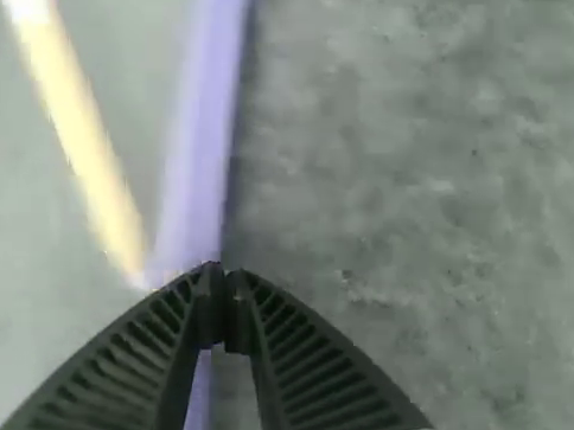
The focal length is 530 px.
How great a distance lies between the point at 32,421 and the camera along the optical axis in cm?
8.2

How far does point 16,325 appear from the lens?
0.138m

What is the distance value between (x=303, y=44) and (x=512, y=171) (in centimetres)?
6.5

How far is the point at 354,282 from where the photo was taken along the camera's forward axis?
0.140 meters

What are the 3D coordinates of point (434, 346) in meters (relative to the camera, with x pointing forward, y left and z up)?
(0.138, -0.037, -0.033)

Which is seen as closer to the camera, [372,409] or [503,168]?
[372,409]

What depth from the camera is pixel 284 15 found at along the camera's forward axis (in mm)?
147

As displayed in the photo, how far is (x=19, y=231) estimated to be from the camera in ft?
0.461

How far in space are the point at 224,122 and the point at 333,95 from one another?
31 mm

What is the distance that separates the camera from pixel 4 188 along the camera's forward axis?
14.2cm

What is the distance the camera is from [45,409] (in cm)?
8.5

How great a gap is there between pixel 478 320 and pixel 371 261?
0.100 ft

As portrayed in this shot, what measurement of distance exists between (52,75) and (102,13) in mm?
22

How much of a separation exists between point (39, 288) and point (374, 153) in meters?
0.095

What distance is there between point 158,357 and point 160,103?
0.073m

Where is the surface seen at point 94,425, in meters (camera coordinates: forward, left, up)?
(0.083, 0.029, -0.032)

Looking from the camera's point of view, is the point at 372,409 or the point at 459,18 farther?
the point at 459,18

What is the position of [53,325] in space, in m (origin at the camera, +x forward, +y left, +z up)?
(0.138, 0.060, -0.029)

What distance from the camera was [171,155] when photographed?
5.62 inches

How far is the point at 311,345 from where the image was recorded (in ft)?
0.337
